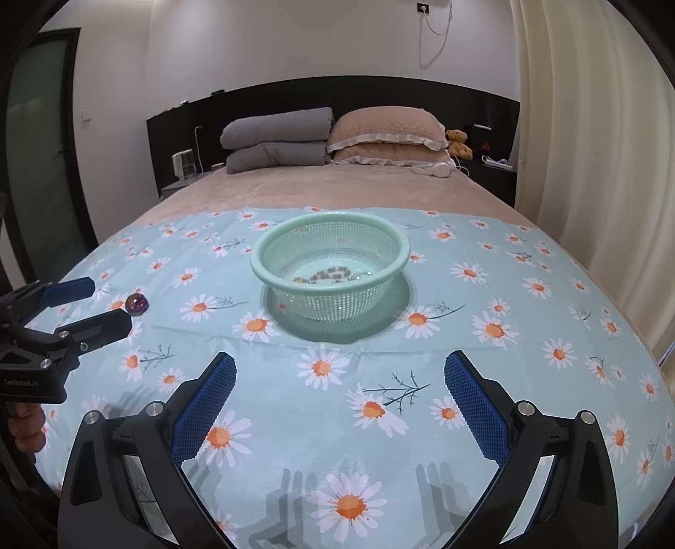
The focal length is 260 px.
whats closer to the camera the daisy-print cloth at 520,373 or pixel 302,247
The daisy-print cloth at 520,373.
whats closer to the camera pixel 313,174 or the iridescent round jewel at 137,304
The iridescent round jewel at 137,304.
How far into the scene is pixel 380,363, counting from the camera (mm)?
266 millimeters.
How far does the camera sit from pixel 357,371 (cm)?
25.9 centimeters.
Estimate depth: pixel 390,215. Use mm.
612 millimeters.
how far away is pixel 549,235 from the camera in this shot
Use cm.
102.9 centimeters.
